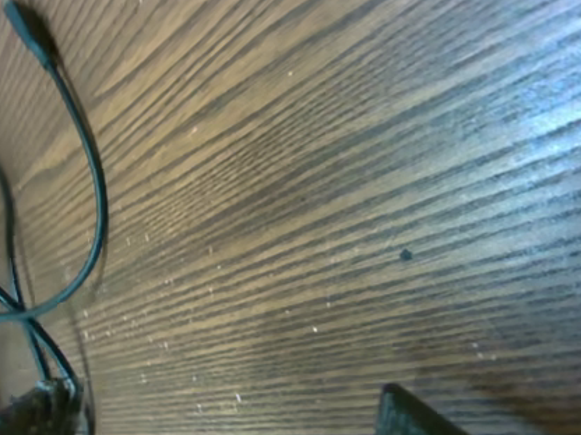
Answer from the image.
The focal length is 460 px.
<question>How big is the gap between the gripper tips and the small plug near (27, 20)? In centimeters, please.</question>
<answer>About 21.0 centimetres</answer>
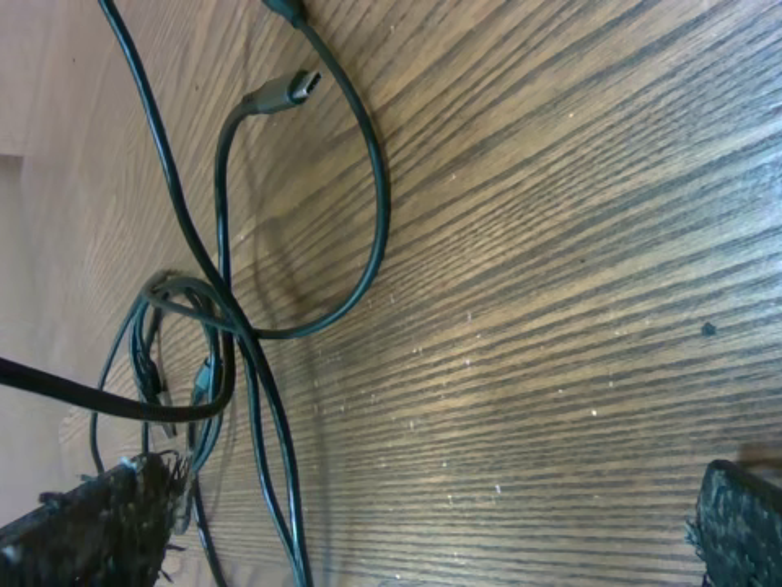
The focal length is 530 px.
<question>How big is the gap between the gripper tips and the small plug near (284, 92)? In centimeters, please.</question>
<answer>About 18.4 centimetres</answer>
